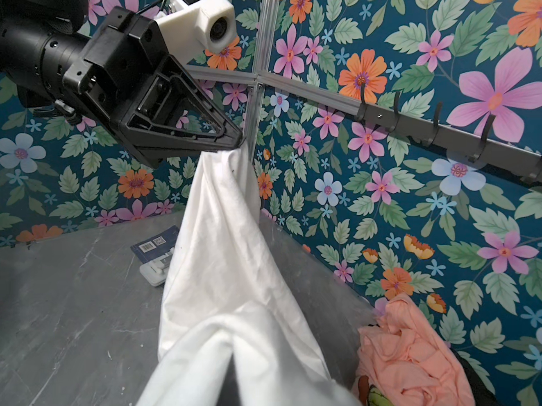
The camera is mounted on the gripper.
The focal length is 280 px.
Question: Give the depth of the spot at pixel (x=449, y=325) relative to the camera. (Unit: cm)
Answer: 59.4 cm

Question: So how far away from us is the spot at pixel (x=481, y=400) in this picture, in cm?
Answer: 42.6 cm

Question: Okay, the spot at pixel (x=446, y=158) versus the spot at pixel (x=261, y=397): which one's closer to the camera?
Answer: The spot at pixel (x=261, y=397)

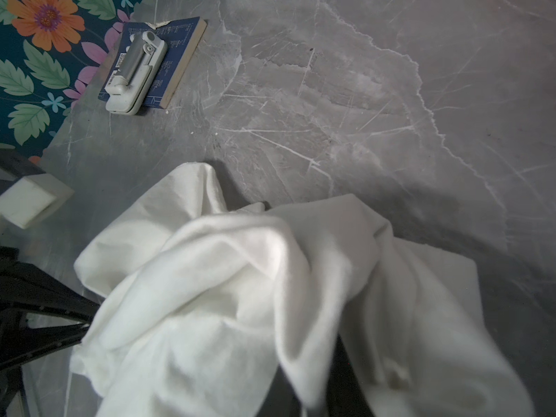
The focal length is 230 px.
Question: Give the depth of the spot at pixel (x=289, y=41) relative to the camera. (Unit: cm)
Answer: 24.0 cm

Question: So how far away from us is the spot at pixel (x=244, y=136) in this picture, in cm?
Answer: 23.5 cm

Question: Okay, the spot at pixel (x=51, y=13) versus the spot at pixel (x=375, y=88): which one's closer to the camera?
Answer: The spot at pixel (x=375, y=88)

